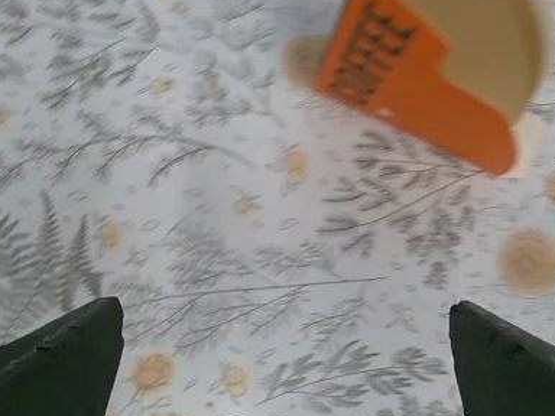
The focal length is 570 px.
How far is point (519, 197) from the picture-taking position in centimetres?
35.2

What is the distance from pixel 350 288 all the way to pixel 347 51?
133 millimetres

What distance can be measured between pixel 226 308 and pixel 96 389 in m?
0.19

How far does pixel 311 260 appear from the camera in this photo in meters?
0.33

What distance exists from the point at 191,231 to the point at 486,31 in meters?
0.19

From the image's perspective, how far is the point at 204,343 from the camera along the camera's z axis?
314 millimetres

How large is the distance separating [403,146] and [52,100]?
0.702ft

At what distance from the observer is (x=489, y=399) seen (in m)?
0.12

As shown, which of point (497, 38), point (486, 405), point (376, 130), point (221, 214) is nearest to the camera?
point (486, 405)

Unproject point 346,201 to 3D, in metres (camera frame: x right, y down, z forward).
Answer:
(0.042, -0.004, 0.341)

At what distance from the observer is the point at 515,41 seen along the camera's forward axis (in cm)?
28.6

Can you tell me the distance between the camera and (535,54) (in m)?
0.29

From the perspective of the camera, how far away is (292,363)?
1.035ft

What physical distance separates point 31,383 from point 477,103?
0.757ft

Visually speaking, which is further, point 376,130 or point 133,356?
point 376,130

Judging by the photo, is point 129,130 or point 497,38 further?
point 129,130

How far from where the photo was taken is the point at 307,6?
370 mm

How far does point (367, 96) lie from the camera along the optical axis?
321mm

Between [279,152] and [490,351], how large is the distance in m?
0.24

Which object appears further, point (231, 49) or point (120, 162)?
point (231, 49)

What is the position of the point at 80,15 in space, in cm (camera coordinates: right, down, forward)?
(-12.1, -11.8, 35.4)

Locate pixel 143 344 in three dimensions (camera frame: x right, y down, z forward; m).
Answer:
(-0.074, 0.076, 0.311)

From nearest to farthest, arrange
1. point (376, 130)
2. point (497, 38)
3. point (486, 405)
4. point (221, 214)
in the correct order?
1. point (486, 405)
2. point (497, 38)
3. point (221, 214)
4. point (376, 130)
